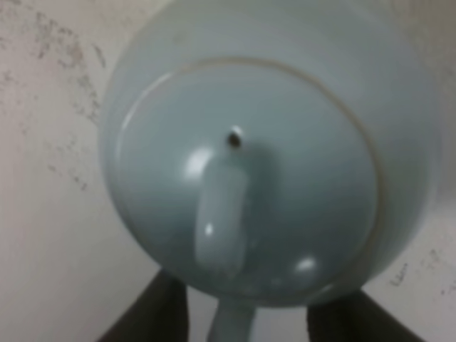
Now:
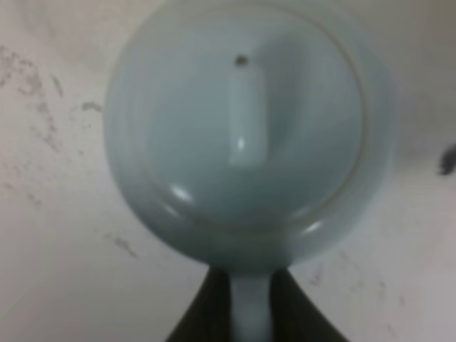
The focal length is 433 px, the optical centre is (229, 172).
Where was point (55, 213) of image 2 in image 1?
[102, 198]
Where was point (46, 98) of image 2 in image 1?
[88, 71]
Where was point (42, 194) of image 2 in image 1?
[88, 177]
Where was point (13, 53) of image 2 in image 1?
[51, 21]
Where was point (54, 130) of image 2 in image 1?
[98, 106]
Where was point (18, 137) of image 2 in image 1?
[61, 115]
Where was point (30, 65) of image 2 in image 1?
[70, 33]
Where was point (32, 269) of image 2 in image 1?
[80, 256]
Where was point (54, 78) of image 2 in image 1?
[96, 47]
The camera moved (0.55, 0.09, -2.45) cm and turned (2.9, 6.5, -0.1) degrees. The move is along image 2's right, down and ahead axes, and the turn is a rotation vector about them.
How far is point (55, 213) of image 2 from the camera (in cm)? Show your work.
In image 1: (102, 198)
Lens distortion: small
Without the rotation = (102, 198) rotated by (-2.9, -6.5, 0.1) degrees = (46, 221)
Shift in x = 46 - 55 = -9 px, too small to triangulate
Depth by eye ~ 20.0 cm
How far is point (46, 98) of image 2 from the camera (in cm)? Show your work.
In image 1: (88, 71)
Lens distortion: small
Without the rotation = (88, 71) rotated by (-2.9, -6.5, 0.1) degrees = (33, 90)
Shift in x = 33 - 46 = -13 px
Pixels from centre = 33 - 229 = -196 px
Depth = (focal length * move right - pixels from centre * move ahead) / shift = (433 * 0.55 - (-196) * (-2.45)) / (-13) = (238.15 - 480.2) / (-13) = -242.05 / (-13) = 18.6 cm
